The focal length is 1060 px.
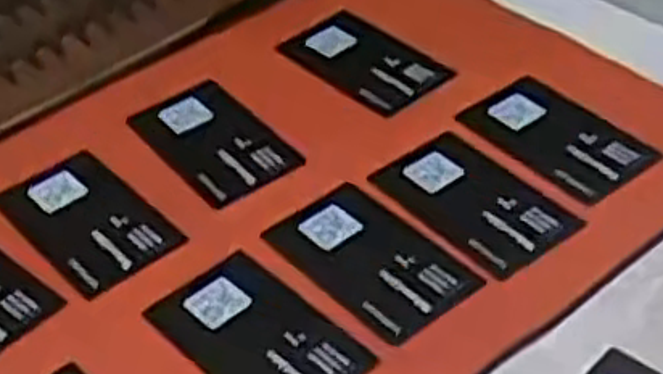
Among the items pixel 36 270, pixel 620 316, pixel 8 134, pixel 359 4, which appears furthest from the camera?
pixel 359 4

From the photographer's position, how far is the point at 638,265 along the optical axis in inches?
16.81

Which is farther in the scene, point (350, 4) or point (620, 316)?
point (350, 4)

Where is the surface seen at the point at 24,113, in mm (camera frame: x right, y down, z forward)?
(-146, -35, 514)

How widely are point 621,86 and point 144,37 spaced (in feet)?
0.795

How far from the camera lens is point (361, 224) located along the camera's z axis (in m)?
0.451

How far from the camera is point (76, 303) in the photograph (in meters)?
0.433

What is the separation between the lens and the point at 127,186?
488mm

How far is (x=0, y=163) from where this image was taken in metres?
0.502

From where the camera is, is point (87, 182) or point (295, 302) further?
point (87, 182)

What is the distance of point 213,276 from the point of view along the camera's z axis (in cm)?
43.6

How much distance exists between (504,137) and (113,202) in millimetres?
182

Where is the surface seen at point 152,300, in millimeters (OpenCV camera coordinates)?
(-72, 46, 430)

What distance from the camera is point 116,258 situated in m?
0.454

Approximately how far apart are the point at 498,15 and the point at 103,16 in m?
0.211

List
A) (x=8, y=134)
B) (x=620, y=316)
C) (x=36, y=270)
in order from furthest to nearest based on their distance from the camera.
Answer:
(x=8, y=134) > (x=36, y=270) > (x=620, y=316)

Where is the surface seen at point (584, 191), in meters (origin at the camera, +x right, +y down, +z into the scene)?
(0.111, 0.002, 0.458)

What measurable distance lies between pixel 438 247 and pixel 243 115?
0.138 metres

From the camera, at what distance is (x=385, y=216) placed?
17.96 inches

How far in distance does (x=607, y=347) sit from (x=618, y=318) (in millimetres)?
15

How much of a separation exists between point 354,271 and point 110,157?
0.479 ft

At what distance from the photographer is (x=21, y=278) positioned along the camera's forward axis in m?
0.446

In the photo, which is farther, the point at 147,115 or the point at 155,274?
the point at 147,115
